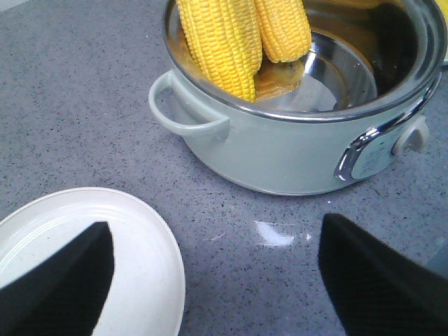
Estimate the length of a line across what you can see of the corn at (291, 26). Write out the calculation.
Actual span ≈ 4.9 cm
Edge pixels: (260, 32), (309, 24)
Span in the image = √((309 − 260)² + (32 − 24)²) = 50 px
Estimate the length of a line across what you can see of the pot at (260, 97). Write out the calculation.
Actual span ≈ 21.6 cm
Edge pixels: (148, 97), (430, 97)
Span in the image = 430 − 148 = 282 px
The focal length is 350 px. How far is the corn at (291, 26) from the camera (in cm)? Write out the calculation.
Depth = focal length × actual span ÷ span in the image = 350 × 4.9 ÷ 50 = 34.3 cm
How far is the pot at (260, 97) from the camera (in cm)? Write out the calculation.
Depth = focal length × actual span ÷ span in the image = 350 × 21.6 ÷ 282 = 26.8 cm
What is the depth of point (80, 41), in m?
0.50
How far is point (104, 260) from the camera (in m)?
0.10
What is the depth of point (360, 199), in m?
0.35
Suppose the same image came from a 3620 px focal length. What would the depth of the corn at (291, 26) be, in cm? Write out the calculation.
Depth = focal length × actual span ÷ span in the image = 3620 × 4.9 ÷ 50 = 354.8 cm
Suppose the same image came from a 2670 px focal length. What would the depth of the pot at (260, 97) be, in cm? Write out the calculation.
Depth = focal length × actual span ÷ span in the image = 2670 × 21.6 ÷ 282 = 204.5 cm
